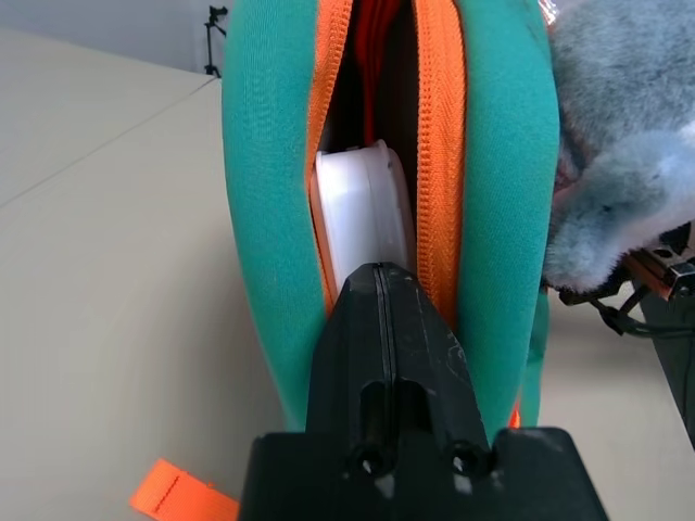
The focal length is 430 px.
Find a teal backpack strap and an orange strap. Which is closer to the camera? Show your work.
Teal backpack strap: at (513, 127), depth ≈ 9.4 cm
Orange strap: at (169, 494), depth ≈ 21.4 cm
Comparison: 9.4 < 21.4
Answer: teal backpack strap
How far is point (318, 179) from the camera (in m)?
0.113
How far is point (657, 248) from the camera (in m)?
0.187
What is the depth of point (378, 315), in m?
0.097
